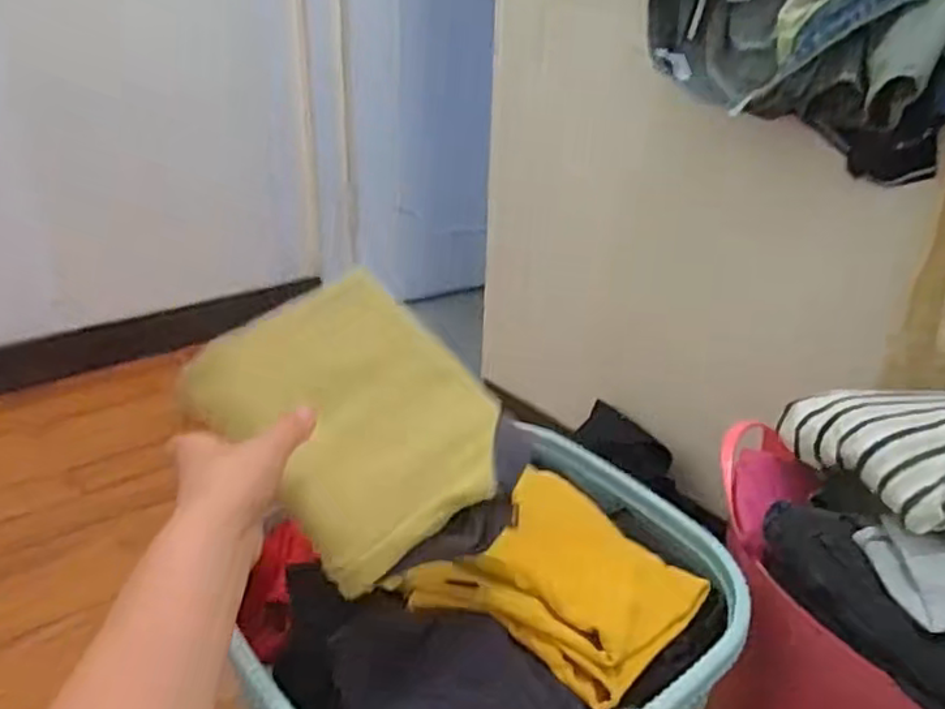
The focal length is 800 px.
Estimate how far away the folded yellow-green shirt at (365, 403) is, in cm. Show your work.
Edge pixels: (261, 316), (442, 529)
Actual span ≈ 19.4 cm
Apparent span = √((442 - 261)² + (529 - 316)²) = 280 px
Distance = focal length · actual span / apparent span = 800 · 19.4 / 280 = 55.4 cm
